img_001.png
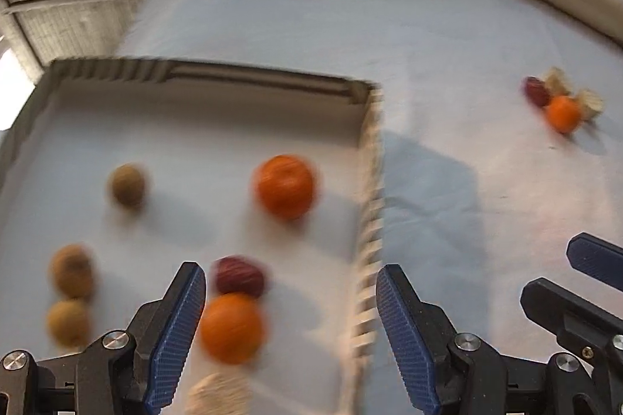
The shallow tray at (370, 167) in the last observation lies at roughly 7.5 inches from the camera.
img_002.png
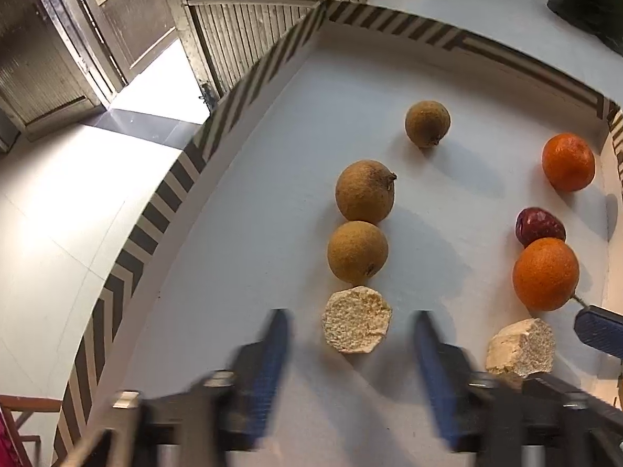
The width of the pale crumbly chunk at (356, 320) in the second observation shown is 1.0 inches.
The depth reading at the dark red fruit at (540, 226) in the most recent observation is 5.2 inches.
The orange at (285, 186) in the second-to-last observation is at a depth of 6.9 inches.
